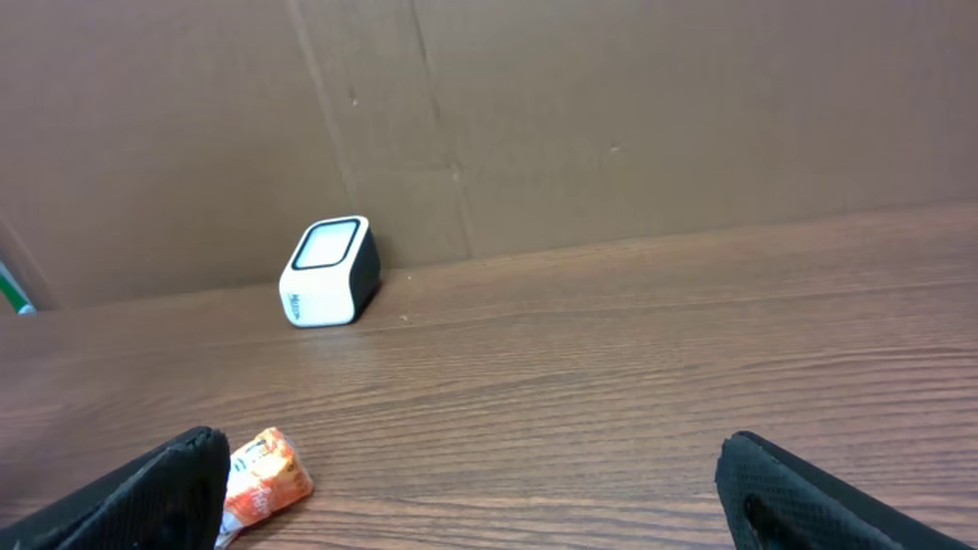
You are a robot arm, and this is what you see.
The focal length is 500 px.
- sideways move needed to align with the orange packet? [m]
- Left 0.138 m.
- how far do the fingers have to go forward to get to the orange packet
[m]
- About 0.157 m.
